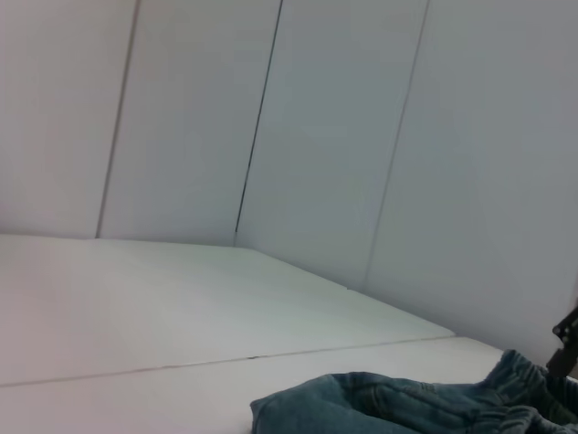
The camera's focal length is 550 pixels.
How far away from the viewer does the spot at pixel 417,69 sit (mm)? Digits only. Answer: 1110
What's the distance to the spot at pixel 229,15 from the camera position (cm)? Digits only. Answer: 119.4
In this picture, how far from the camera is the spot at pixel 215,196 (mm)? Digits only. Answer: 1295
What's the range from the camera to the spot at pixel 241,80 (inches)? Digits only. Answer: 49.5
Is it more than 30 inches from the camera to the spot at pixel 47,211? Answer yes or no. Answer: yes
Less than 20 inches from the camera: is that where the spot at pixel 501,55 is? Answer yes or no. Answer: no
